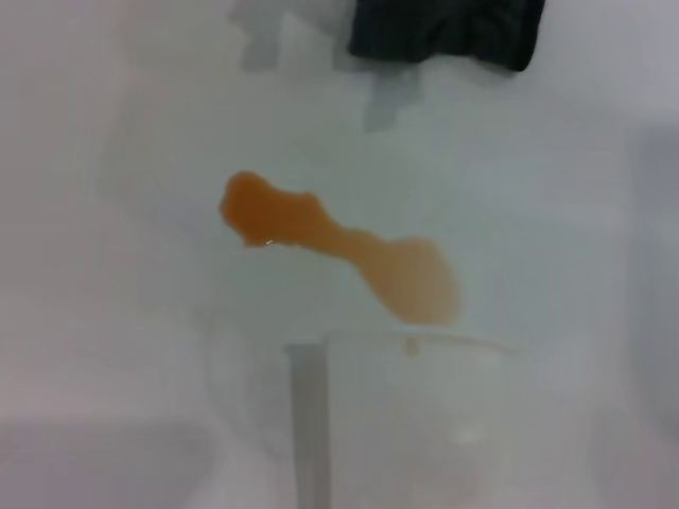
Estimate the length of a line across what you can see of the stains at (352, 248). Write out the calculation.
Real size ≈ 12.2 cm
Endpoints: (226, 188), (460, 301)
Size in the image = √((460 - 226)² + (301 - 188)²) = 260 px
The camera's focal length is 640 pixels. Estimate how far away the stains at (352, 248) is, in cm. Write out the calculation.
Depth = focal length × real size / size in the image = 640 × 12.2 / 260 = 30.0 cm
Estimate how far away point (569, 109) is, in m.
0.359
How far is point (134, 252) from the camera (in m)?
0.283
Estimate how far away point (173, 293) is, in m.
0.280
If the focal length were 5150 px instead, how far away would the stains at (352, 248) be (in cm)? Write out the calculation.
Depth = focal length × real size / size in the image = 5150 × 12.2 / 260 = 241.7 cm
